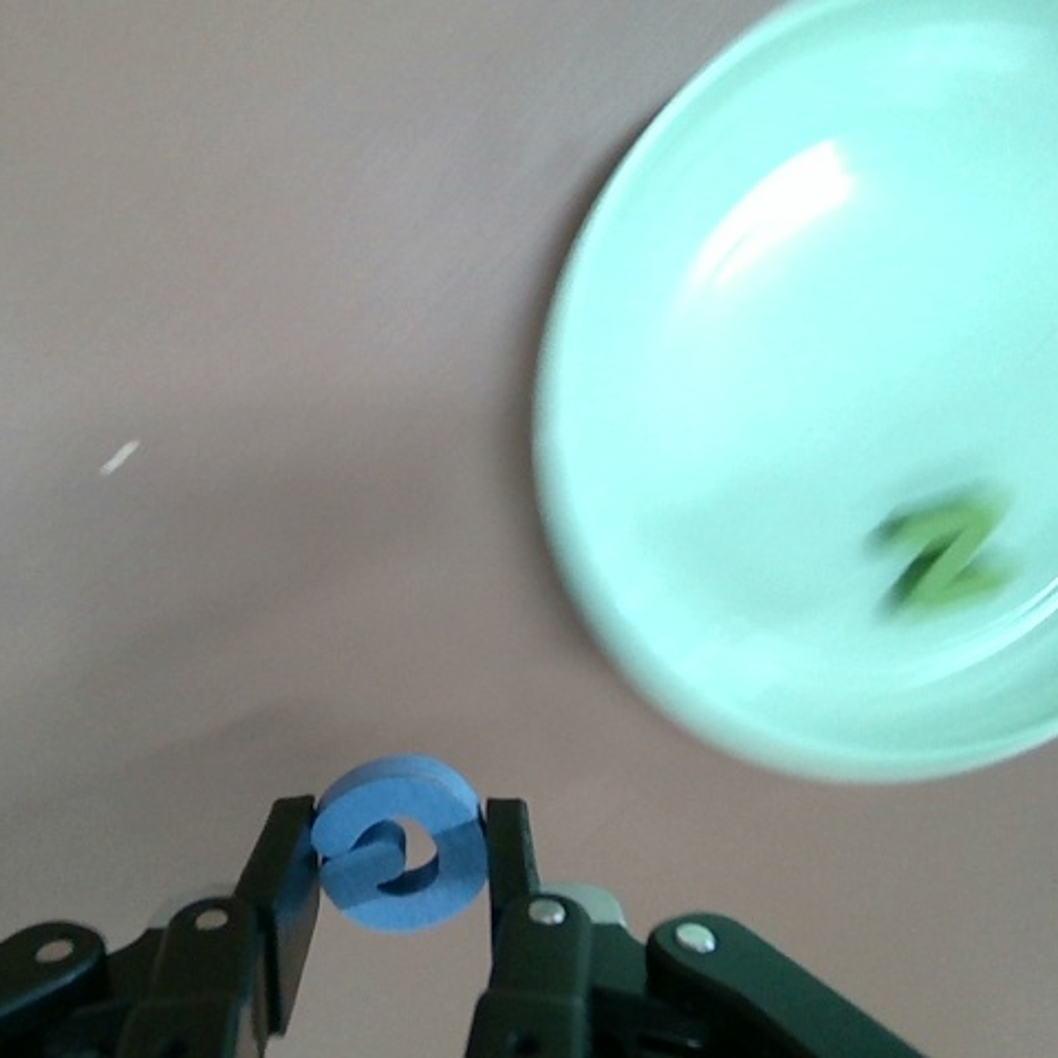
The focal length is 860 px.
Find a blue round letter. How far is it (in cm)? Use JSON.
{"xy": [395, 843], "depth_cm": 14.9}
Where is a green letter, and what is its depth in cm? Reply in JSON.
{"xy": [944, 552], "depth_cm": 23.7}
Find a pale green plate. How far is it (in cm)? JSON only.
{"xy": [783, 444], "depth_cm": 23.2}
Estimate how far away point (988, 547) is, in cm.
24.1
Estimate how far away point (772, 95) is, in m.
0.208
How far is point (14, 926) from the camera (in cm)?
25.2
